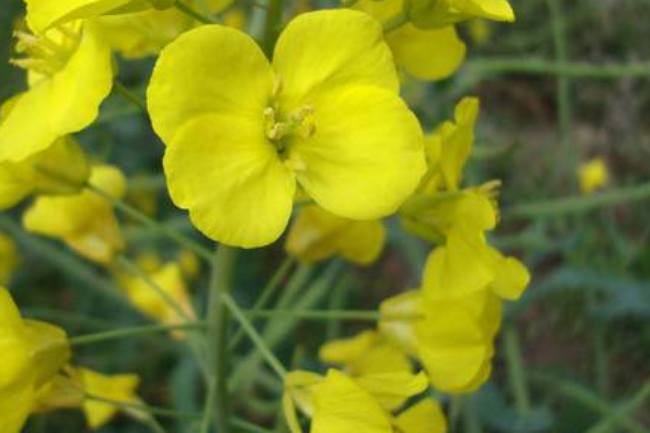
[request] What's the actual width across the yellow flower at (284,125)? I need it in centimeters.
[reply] 2.1 centimeters
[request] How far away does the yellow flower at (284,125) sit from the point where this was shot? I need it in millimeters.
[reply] 115 millimeters
